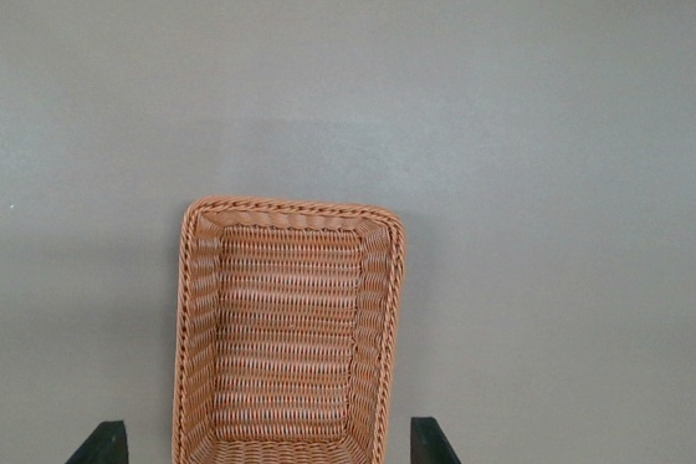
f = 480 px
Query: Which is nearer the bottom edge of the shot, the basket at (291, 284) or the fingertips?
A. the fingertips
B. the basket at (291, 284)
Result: A
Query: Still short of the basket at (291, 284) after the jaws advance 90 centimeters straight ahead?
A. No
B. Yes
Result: A
